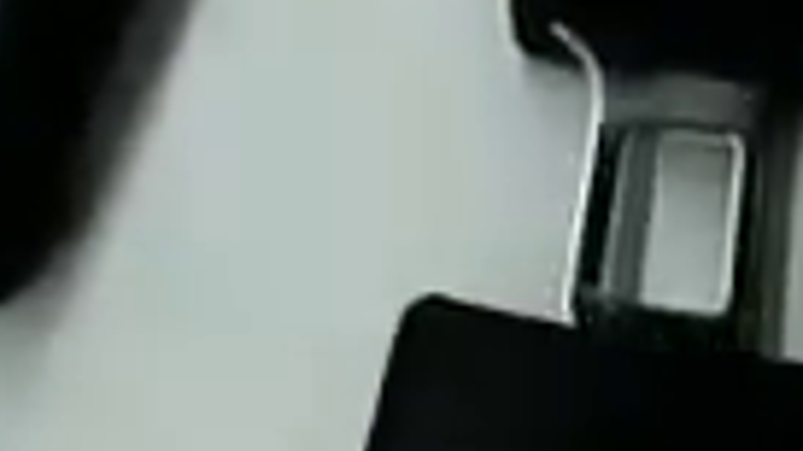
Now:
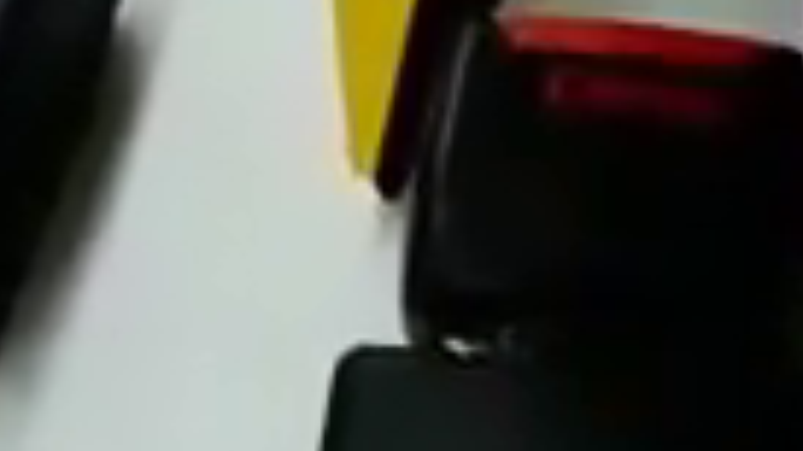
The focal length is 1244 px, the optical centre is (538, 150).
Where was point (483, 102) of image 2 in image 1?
moved
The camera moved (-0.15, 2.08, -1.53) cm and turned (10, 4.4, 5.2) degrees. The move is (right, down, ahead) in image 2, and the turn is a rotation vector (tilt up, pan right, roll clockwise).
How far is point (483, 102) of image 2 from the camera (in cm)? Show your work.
Same point in image 1: it moved, so can't triangulate
Depth by eye ≈ 14.6 cm
